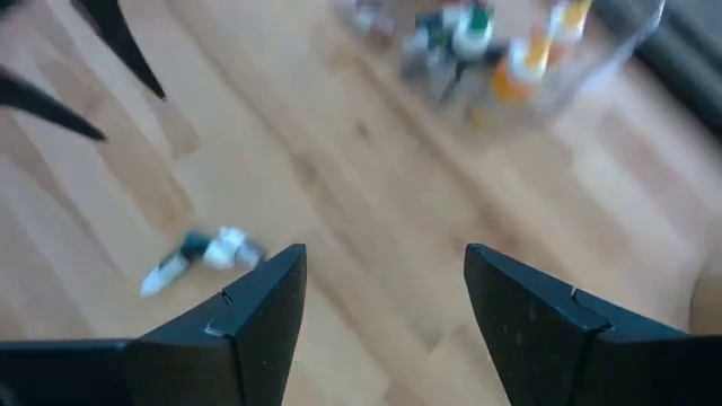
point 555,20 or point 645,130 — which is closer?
point 555,20

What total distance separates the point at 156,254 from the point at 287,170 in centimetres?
14.1

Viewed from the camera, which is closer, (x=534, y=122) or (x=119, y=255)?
(x=119, y=255)

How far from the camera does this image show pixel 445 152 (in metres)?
0.360

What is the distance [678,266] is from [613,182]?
0.100 m

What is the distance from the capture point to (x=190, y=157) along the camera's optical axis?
0.350m

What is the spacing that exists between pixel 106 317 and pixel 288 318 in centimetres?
32.5

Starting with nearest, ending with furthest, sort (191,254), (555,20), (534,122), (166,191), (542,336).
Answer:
(542,336) < (555,20) < (191,254) < (166,191) < (534,122)

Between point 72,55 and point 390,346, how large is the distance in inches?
16.54

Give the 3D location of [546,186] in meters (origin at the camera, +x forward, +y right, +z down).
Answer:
(0.359, 0.183, -0.016)

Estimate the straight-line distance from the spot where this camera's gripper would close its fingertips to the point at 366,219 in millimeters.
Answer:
237

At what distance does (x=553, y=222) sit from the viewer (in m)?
0.353

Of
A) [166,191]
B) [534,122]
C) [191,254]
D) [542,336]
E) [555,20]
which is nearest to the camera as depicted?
[542,336]

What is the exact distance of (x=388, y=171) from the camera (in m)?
0.355

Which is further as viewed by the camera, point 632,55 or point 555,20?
point 632,55

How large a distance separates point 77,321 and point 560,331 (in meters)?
0.392

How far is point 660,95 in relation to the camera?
379 mm

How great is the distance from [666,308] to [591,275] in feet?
0.249

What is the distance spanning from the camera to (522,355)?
0.255ft

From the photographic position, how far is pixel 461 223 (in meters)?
0.349

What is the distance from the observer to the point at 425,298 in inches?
13.25

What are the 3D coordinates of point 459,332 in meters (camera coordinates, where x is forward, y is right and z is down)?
(0.332, 0.090, 0.117)

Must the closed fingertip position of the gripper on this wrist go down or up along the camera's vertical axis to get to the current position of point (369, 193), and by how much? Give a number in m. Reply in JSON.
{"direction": "up", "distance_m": 0.028}

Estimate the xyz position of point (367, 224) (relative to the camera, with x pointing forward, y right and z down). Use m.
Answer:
(0.346, 0.006, 0.020)

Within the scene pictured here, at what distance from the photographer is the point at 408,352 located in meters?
0.328

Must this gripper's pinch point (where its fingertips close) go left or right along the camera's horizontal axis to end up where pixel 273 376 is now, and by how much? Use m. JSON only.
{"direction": "left", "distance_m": 0.029}

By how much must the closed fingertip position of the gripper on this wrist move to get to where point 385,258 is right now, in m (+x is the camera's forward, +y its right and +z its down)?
(0.232, 0.013, 0.033)
